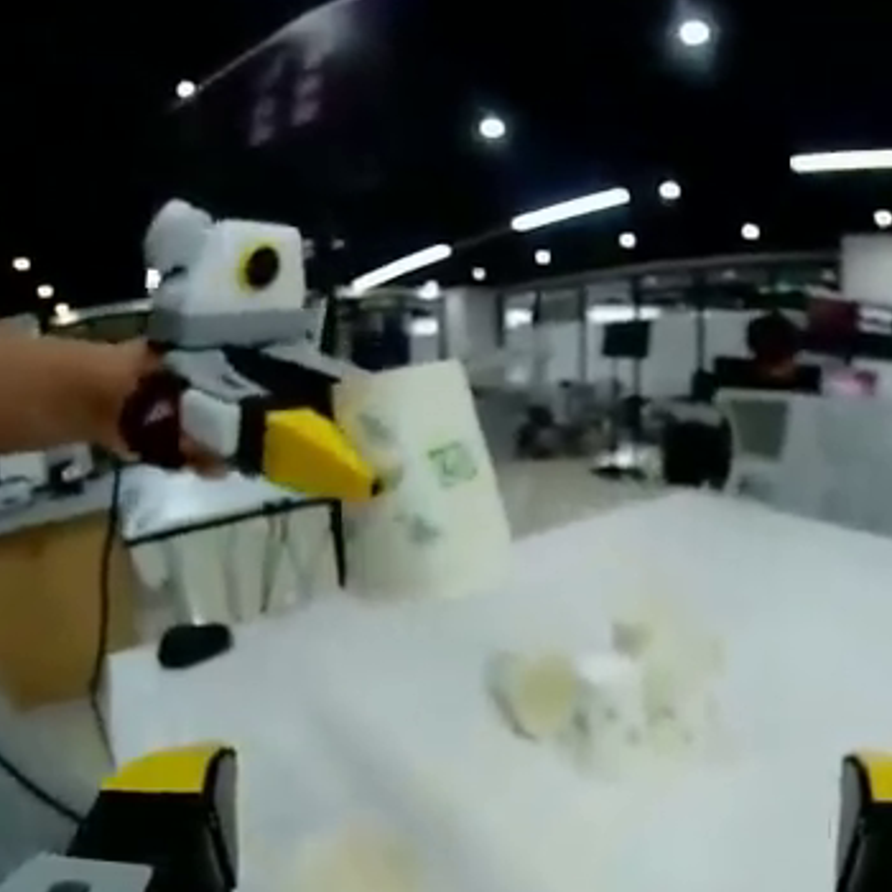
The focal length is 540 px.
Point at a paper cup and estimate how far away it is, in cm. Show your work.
Pixel: (434, 539)
Opposite edges: (414, 367), (431, 598)
Apparent size = sqrt((431 - 414)**2 + (598 - 367)**2) = 232 px
Physical size ~ 8.0 cm
Distance from the camera = focal length * physical size / apparent size = 540 * 8.0 / 232 = 18.6 cm
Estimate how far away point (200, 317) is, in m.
0.201
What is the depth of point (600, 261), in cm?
538.1
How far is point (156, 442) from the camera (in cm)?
20.0
